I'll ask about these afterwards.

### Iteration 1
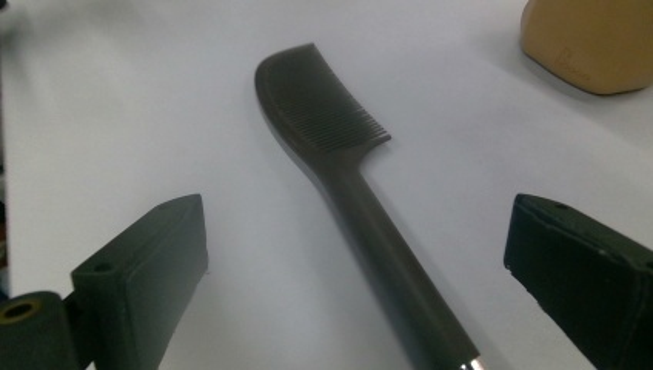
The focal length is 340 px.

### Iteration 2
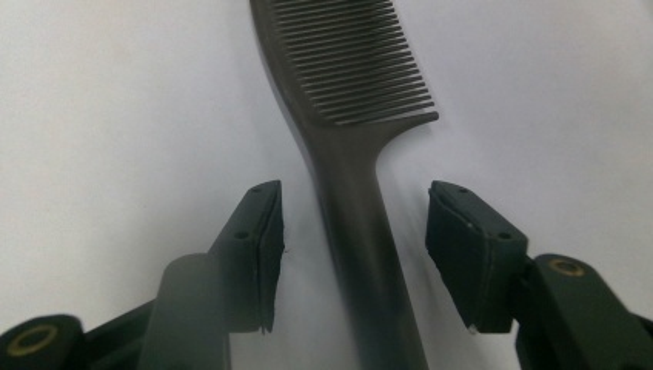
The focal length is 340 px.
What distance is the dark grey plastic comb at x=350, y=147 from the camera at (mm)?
112 mm.
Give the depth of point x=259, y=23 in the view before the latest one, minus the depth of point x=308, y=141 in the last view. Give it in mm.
151 mm.
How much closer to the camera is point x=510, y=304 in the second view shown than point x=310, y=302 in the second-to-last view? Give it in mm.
75 mm.
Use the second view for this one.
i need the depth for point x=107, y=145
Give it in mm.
124 mm.
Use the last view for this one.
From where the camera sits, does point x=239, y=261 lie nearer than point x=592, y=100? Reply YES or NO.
YES.
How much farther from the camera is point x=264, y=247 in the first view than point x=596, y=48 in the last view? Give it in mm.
40 mm.
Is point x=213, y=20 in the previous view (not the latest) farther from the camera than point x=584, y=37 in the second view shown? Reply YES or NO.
YES.
